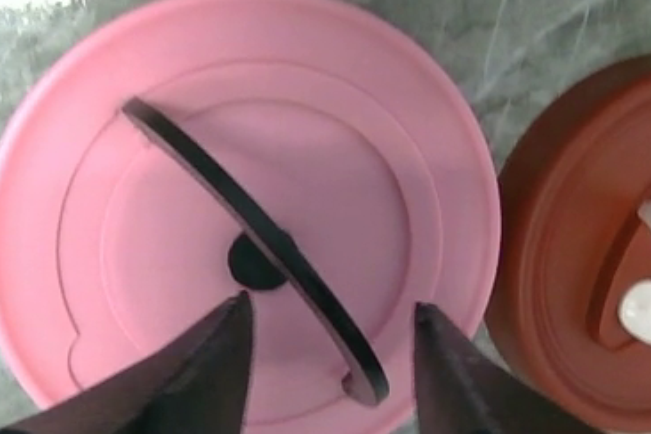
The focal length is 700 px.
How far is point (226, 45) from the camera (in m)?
0.148
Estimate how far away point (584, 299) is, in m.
0.199
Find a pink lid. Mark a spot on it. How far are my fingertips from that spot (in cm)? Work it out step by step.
Where the fingertips would meet: pixel (330, 315), depth ≈ 14.9 cm
Pink lid: pixel (322, 111), depth ≈ 15.8 cm
Forward = object depth - fingertip depth = 15.8 - 14.9 = 0.9 cm
Right of the fingertips ≈ -0.2 cm
Down from the fingertips ≈ -4.5 cm
Total distance = √(forward² + right² + down²) = √(0.9² + (-0.2)² + (-4.5)²) = 4.6 cm
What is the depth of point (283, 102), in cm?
15.6
